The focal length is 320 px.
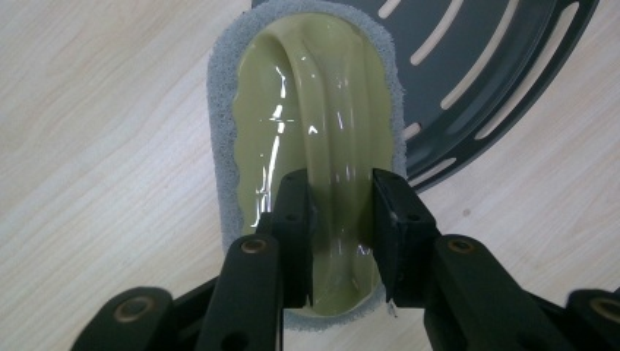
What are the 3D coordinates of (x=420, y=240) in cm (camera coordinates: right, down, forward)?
(2.6, 1.6, 7.6)

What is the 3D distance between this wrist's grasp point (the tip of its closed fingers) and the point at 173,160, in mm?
154

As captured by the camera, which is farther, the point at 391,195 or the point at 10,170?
the point at 10,170

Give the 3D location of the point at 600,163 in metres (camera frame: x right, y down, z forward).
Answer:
(0.240, -0.011, 0.261)

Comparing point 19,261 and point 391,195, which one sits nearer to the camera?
point 391,195

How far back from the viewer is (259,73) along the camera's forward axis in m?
0.097

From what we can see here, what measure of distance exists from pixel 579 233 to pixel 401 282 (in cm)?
28.1

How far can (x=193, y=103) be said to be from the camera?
220 millimetres

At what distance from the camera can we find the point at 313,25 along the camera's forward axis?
3.57 inches

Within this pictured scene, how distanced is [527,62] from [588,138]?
0.282ft

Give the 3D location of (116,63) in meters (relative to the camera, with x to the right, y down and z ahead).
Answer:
(-0.130, -0.075, 0.210)

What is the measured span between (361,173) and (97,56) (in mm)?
209

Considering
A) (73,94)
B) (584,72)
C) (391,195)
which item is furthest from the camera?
(584,72)

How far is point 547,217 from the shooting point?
0.861 feet

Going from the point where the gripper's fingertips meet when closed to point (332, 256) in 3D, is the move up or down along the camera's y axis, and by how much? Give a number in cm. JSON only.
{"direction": "down", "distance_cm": 1.7}

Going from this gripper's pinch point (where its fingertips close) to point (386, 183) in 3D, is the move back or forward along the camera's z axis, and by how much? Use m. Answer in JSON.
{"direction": "back", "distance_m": 0.020}

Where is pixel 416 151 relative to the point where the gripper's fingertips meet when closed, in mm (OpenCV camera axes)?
(71, -26, 127)

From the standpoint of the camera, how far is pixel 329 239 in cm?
9.6

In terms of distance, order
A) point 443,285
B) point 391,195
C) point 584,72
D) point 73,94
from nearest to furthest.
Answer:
point 443,285 → point 391,195 → point 73,94 → point 584,72

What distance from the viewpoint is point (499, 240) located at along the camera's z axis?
260 mm

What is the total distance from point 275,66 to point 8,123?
0.723 ft

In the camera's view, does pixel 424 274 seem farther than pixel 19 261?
No

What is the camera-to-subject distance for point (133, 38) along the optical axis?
0.209 metres

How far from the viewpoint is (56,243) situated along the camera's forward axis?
22.2 centimetres

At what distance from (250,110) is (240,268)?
0.054 m

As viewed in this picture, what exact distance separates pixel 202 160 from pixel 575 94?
0.963ft

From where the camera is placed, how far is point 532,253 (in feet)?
0.871
